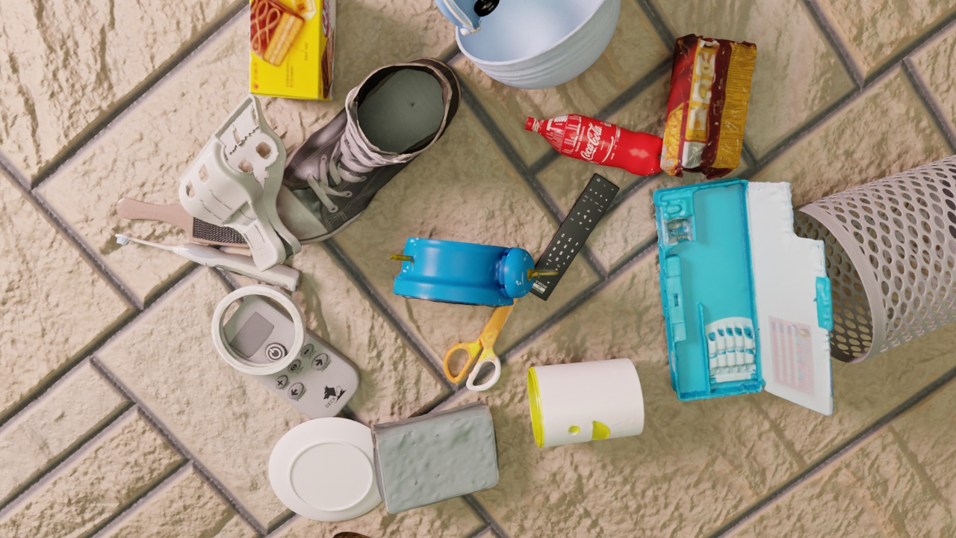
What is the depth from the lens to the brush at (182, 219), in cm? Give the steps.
Edges: (117, 202), (246, 242)
Physical size across the line of sight: about 13.6 cm
Apparent size = sqrt((246 - 117)^2 + (242 - 202)^2) = 135 px
Focal length: about 690 px
Distance from the camera = focal length * physical size / apparent size = 690 * 13.6 / 135 = 69.5 cm
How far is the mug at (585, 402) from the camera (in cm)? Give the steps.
Edges: (529, 406), (642, 394)
Physical size across the line of sight: about 11.9 cm
Apparent size = sqrt((642 - 529)^2 + (406 - 394)^2) = 114 px
Distance from the camera = focal length * physical size / apparent size = 690 * 11.9 / 114 = 72.0 cm
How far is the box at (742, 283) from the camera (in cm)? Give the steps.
Edges: (742, 179), (742, 394)
Physical size across the line of sight: about 21.6 cm
Apparent size = 394 - 179 = 215 px
Distance from the camera = focal length * physical size / apparent size = 690 * 21.6 / 215 = 69.3 cm
